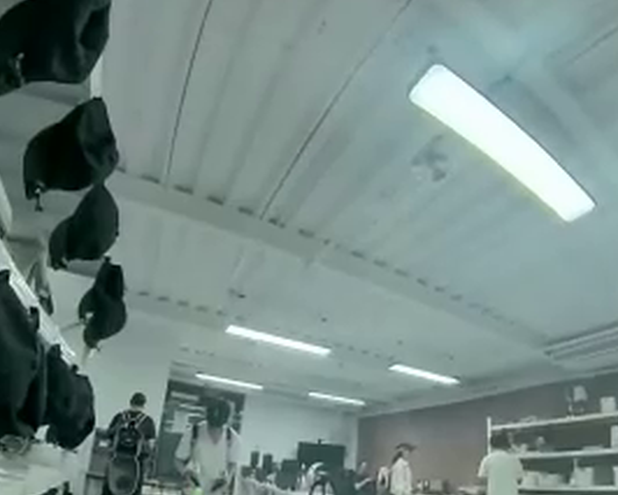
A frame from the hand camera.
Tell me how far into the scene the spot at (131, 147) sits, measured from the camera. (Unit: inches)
The camera is 89 inches from the spot at (131, 147).
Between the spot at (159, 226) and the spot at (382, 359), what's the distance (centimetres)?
I get 335 centimetres.
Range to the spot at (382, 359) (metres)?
I'd say 4.66 metres.
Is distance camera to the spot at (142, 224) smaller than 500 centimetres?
Yes.
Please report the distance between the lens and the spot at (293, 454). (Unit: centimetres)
That's 471 centimetres.
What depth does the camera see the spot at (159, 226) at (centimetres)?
Roughly 293 centimetres from the viewpoint.
